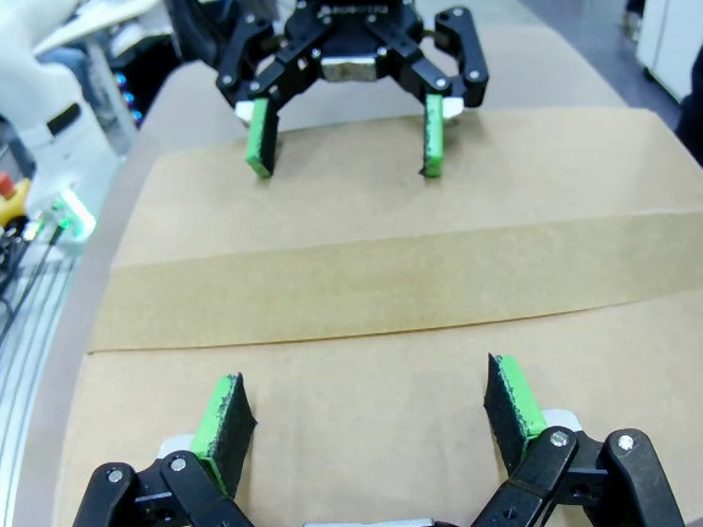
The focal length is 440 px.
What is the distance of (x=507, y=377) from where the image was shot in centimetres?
11.9

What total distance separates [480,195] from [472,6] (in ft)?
10.794

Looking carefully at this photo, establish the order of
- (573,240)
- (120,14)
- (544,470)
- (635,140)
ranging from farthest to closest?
(120,14) > (635,140) > (573,240) > (544,470)

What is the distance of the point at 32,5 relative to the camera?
36.8 centimetres

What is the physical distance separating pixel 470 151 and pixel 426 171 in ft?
0.110

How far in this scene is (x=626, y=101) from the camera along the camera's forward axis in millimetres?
1886

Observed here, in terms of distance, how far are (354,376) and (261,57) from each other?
0.196 metres

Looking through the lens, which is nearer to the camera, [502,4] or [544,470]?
[544,470]

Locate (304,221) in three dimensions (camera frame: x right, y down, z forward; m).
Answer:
(-0.022, -0.020, 0.207)

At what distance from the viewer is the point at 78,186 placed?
52.0 cm

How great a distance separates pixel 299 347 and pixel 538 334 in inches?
3.48

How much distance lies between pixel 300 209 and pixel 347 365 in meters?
0.089

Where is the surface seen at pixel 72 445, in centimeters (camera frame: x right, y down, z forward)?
(-10.9, 7.1, 13.8)

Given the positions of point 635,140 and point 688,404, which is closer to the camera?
point 688,404

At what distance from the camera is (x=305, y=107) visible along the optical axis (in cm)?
46.6

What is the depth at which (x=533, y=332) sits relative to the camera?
0.153 meters

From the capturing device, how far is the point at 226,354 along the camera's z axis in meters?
0.162

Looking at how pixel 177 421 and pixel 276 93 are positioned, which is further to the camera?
pixel 276 93

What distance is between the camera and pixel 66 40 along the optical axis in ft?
3.767

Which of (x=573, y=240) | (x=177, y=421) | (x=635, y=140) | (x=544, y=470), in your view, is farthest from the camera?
(x=635, y=140)

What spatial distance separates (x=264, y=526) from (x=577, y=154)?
0.224m

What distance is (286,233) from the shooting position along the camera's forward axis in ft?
0.661

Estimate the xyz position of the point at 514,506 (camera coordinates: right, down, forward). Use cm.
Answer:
(3.1, 4.6, 7.1)
